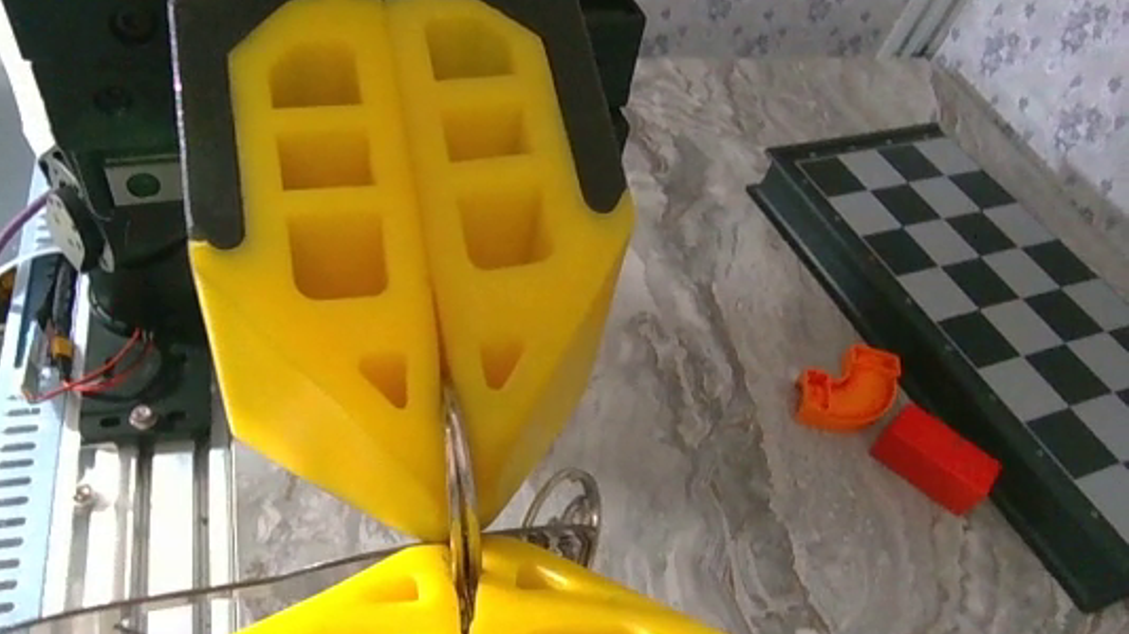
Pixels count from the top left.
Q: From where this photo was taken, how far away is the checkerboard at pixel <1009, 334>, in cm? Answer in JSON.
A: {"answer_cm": 54.0}
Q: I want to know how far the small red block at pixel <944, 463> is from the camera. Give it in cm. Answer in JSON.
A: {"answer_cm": 47.7}
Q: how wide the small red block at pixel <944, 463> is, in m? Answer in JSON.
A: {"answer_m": 0.039}
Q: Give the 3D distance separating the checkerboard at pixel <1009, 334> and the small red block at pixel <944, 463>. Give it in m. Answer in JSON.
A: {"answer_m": 0.124}
